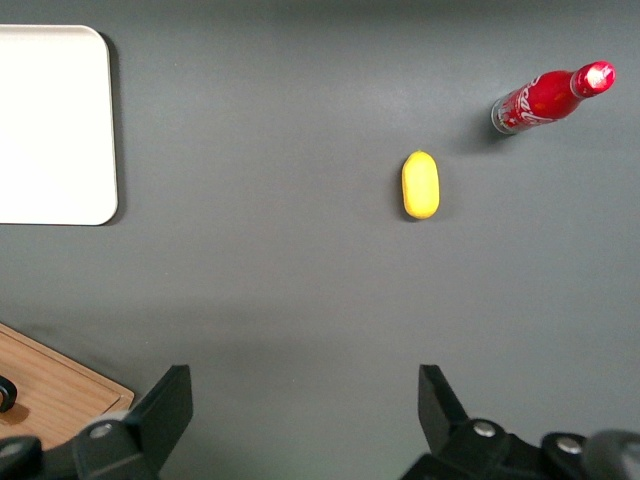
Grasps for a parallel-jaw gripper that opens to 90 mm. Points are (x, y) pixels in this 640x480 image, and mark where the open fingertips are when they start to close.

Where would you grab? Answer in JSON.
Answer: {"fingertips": [[566, 60], [576, 114]]}

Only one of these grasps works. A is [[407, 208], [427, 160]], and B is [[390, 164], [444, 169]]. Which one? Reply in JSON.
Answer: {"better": "B", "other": "too_narrow"}

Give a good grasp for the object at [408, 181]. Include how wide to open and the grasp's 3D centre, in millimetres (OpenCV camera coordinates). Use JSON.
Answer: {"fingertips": [[392, 186], [442, 183]], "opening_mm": 65, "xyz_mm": [123, -74, 512]}

